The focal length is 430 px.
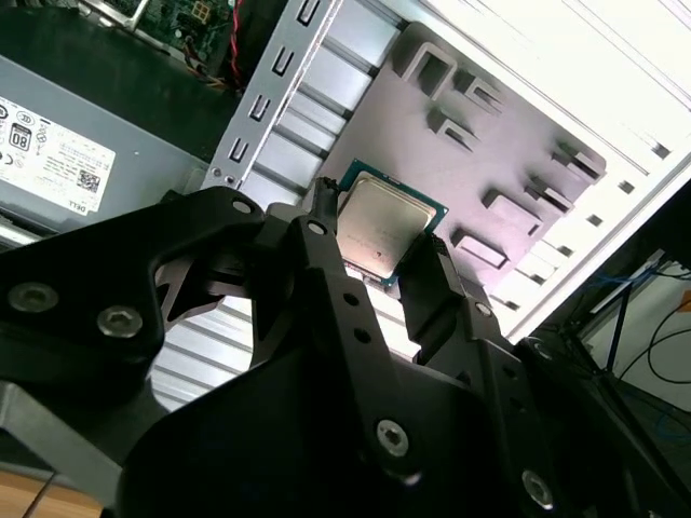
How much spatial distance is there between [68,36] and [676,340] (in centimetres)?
180.9

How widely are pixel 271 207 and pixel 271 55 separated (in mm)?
87

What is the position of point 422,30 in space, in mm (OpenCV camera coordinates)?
(59, -170, 320)

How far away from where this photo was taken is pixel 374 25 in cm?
32.3

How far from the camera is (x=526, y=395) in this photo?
3.46 inches

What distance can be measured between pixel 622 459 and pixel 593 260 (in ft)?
1.33

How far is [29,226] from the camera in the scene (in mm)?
226

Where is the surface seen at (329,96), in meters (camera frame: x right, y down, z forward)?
(-0.012, -0.131, 0.349)

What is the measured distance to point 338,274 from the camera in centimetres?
9.5

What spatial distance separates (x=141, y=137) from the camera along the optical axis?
0.21 metres

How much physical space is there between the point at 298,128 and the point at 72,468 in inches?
13.04

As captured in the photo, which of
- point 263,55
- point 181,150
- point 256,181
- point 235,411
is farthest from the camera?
point 256,181

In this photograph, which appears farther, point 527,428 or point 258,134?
point 258,134

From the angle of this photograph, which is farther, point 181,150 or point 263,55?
point 181,150

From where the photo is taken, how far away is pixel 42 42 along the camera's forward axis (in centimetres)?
30.3

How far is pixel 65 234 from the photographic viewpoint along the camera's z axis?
0.08 m

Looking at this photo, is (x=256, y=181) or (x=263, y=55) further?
(x=256, y=181)

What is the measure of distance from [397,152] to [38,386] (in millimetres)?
337

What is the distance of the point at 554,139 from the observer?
365 mm

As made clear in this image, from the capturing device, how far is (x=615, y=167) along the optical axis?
38.6 centimetres

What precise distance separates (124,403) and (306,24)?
15.7cm

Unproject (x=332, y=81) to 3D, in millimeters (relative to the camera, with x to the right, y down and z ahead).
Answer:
(-10, -141, 343)

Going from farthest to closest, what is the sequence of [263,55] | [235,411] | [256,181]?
[256,181] → [263,55] → [235,411]
